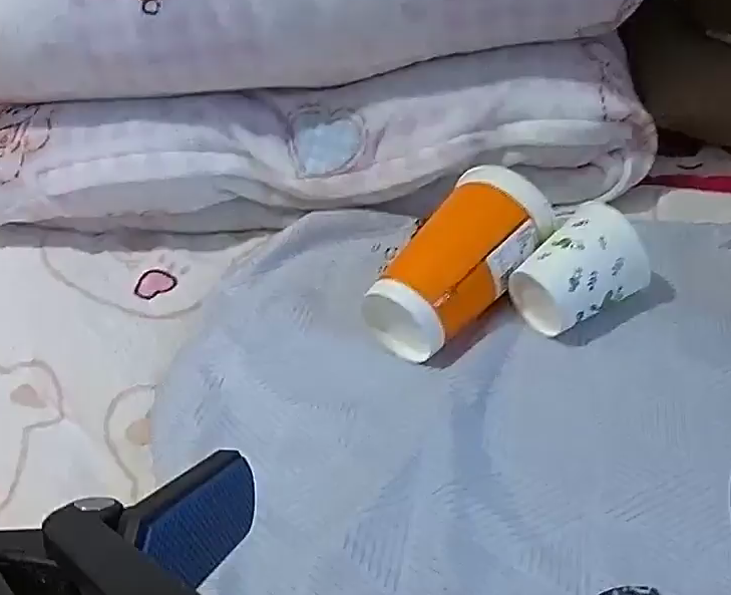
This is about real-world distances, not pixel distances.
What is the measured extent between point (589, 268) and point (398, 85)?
0.231 metres

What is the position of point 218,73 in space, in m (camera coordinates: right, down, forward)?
(-0.122, -0.177, 0.577)

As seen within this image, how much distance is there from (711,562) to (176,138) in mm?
508

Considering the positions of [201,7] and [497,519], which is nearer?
[497,519]

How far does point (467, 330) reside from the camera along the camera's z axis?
0.508 metres

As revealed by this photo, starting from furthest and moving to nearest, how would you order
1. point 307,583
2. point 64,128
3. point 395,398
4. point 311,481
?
point 64,128, point 395,398, point 311,481, point 307,583

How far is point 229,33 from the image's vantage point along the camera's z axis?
1.790 feet

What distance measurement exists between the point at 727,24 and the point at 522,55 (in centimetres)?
22.2

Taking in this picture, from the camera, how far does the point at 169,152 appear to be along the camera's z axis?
1.991 feet

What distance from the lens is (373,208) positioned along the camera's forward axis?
0.636 meters

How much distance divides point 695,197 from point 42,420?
58.2 centimetres

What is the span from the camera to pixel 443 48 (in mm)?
570

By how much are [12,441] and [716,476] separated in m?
0.473

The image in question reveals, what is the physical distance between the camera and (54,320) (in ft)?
1.945

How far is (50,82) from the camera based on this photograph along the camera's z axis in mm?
572

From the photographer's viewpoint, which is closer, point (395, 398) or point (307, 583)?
point (307, 583)

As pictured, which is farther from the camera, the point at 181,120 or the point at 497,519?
the point at 181,120

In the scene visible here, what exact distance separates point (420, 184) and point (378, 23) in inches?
5.42

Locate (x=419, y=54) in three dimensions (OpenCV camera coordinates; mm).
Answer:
(40, -194, 576)

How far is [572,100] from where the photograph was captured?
570 millimetres

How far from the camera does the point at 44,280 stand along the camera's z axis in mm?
631

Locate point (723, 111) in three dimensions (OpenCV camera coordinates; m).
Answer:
(0.346, -0.183, 0.656)

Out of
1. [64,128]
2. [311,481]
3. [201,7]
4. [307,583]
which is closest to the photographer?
[307,583]
